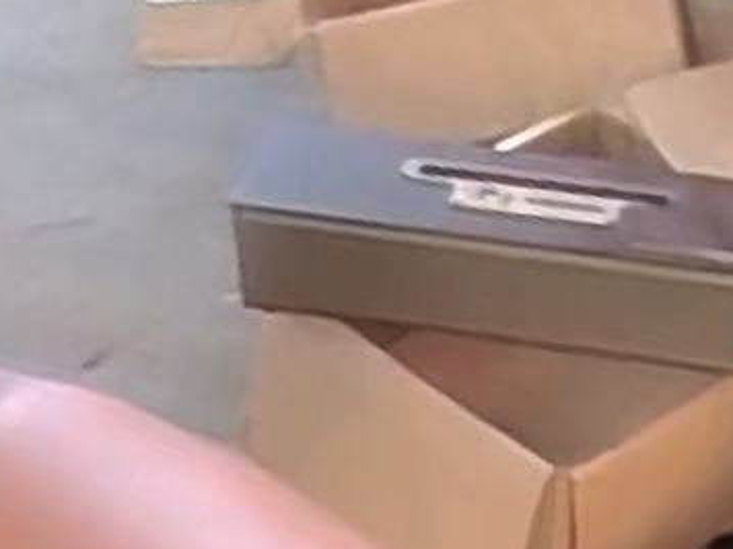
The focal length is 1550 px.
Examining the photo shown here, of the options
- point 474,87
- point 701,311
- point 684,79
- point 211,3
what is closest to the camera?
point 701,311

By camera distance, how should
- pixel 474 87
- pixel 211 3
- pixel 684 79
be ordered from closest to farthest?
pixel 684 79, pixel 474 87, pixel 211 3

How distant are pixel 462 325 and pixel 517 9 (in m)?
0.475

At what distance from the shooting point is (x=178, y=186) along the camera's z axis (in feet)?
4.706

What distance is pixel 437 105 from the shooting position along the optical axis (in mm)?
1401

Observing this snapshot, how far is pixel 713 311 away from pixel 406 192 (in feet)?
0.708

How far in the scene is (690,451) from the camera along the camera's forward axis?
3.288 ft

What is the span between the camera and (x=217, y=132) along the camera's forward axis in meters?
1.423

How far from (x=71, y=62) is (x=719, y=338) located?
0.930 meters

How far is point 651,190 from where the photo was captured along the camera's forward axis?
979mm

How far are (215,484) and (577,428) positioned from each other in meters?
0.721

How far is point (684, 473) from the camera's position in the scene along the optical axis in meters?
1.014

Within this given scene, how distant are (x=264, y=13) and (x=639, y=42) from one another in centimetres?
36.4

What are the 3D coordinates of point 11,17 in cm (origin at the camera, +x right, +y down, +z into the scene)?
(-39.4, -28.9, 178.2)

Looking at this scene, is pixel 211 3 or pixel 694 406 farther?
pixel 211 3

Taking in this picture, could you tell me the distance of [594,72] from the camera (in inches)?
52.62

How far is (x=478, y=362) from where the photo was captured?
3.318ft

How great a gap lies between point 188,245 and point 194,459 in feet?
3.627

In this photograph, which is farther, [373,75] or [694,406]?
[373,75]

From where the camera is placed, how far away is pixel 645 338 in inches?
37.81

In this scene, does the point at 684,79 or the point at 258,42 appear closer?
the point at 684,79

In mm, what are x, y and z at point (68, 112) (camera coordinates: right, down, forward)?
(-292, -162, 1574)

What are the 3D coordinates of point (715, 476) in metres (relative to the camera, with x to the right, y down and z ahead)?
(0.231, 0.135, 1.013)
